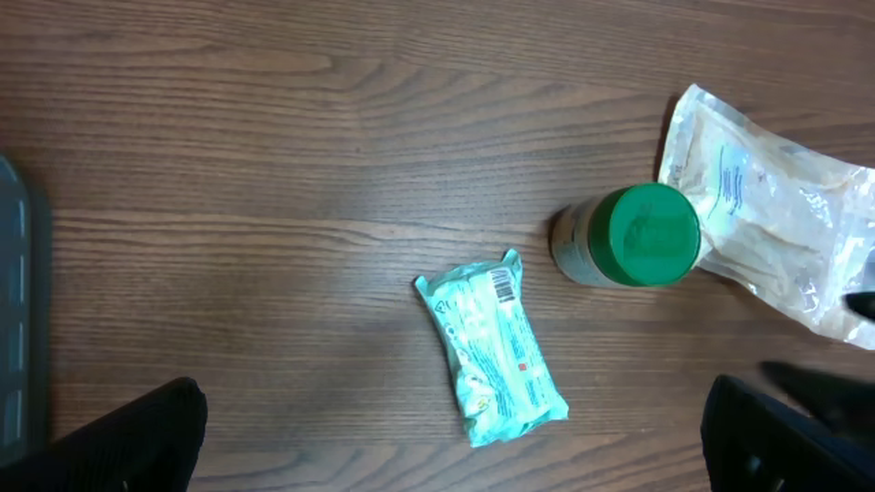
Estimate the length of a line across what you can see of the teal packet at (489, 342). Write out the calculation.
Real size: about 12.5 cm
Opposite edges: (465, 266), (520, 435)
Apparent size = sqrt((520 - 465)^2 + (435 - 266)^2) = 178 px
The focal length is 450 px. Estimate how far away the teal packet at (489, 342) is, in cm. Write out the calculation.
Depth = focal length * real size / apparent size = 450 * 12.5 / 178 = 31.6 cm
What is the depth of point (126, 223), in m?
0.30
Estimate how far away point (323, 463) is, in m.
0.31
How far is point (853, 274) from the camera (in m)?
0.38
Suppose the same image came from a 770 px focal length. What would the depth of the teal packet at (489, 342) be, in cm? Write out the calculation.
Depth = focal length * real size / apparent size = 770 * 12.5 / 178 = 54.1 cm
